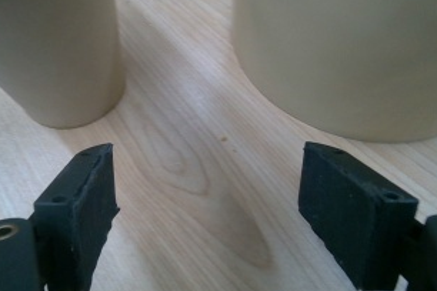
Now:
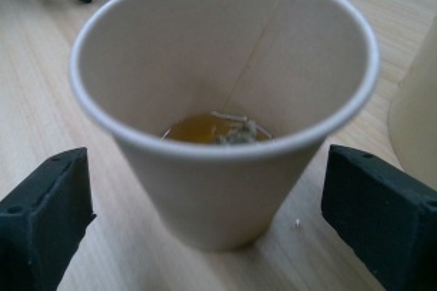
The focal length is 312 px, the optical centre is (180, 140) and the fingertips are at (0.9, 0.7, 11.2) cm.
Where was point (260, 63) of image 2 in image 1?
out of view
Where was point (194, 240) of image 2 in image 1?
[51, 114]
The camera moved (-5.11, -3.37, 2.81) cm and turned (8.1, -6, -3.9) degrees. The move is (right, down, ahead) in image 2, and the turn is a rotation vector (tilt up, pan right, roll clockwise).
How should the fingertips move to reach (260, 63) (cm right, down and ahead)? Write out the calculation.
Match in image 1: out of view, so can't triangulate
Depth by eye ≈ 12.0 cm
Right of the camera = (x - centre x) · depth / focal length = (260 - 180) · 12.0 / 312 = 3.1 cm
Down from the camera = (y - centre y) · depth / focal length = (63 - 140) · 12.0 / 312 = -3.0 cm
Offset = (right, down, depth) - fingertips = (3.1, -3.0, 12.0) - (0.9, 0.7, 11.2) = (2.2, -3.7, 0.8) cm
If I closed now, would that point be between the fingertips? no
